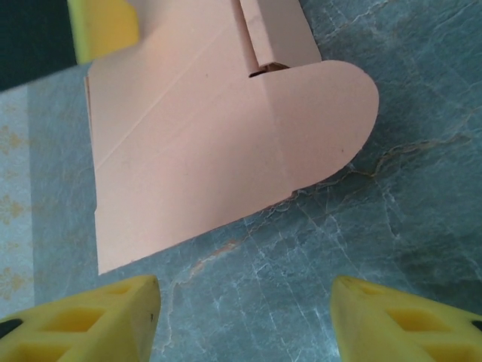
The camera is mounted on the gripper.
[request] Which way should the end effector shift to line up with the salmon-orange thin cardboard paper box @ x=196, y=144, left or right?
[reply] left
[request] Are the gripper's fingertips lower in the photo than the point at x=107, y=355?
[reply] no
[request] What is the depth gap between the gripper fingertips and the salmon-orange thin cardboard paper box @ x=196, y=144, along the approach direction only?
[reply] 3.3 centimeters
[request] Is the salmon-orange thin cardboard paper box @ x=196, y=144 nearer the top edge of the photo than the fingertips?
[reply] yes
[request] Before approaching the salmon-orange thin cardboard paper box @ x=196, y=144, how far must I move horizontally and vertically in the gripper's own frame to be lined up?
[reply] left by 1.8 centimeters, up by 3.7 centimeters
